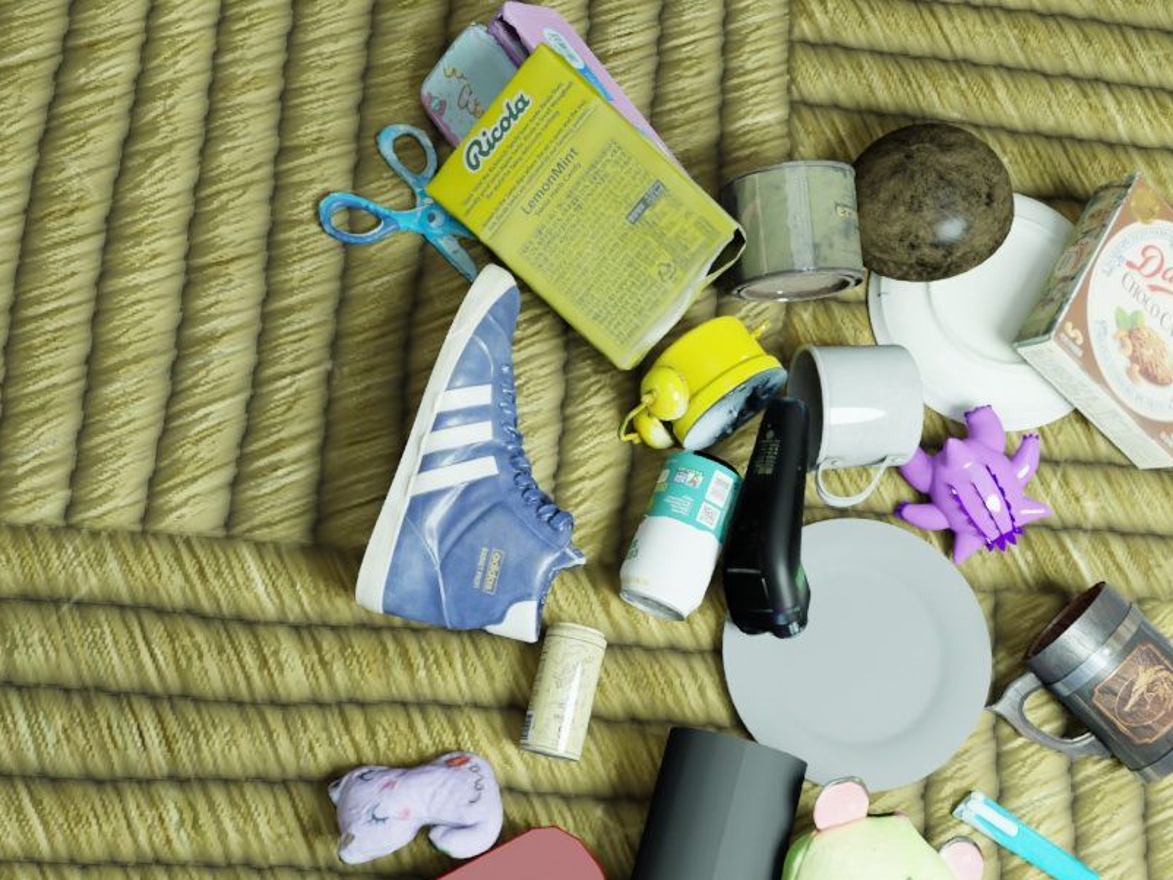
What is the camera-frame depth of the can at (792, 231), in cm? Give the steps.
Opposite edges: (720, 203), (856, 203)
Physical size across the view ≈ 9.0 cm
Size in pixels = 856 - 720 = 136 px
Focal length ≈ 1340 px
Distance = focal length · physical size / size in pixels = 1340 · 9.0 / 136 = 88.7 cm
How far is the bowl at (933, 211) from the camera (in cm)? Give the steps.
Opposite edges: (857, 203), (1014, 203)
Physical size across the view ≈ 10.7 cm
Size in pixels = 1014 - 857 = 157 px
Distance = focal length · physical size / size in pixels = 1340 · 10.7 / 157 = 91.3 cm
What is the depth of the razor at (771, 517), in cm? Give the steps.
Opposite edges: (779, 398), (779, 638)
Physical size across the view ≈ 15.1 cm
Size in pixels = 638 - 398 = 240 px
Distance = focal length · physical size / size in pixels = 1340 · 15.1 / 240 = 84.3 cm
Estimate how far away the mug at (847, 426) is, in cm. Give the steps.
Opposite edges: (848, 346), (848, 507)
Physical size across the view ≈ 10.5 cm
Size in pixels = 507 - 346 = 161 px
Distance = focal length · physical size / size in pixels = 1340 · 10.5 / 161 = 87.4 cm
